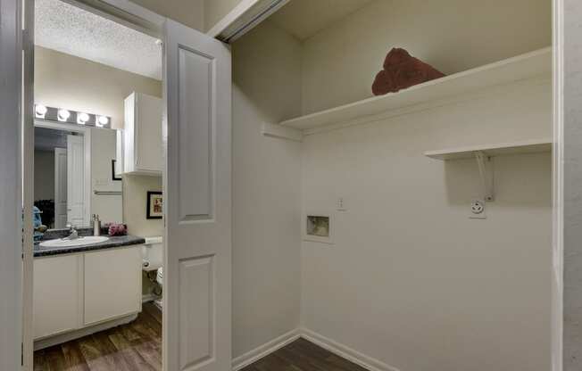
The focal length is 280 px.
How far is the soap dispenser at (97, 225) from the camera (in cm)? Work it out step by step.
Edge pixels: (96, 214), (97, 236)
Real span ≈ 23.5 cm
Span in the image = √((97 - 96)² + (236 - 214)²) = 22 px
Distance = focal length · real span / span in the image = 280 · 23.5 / 22 = 299.1 cm
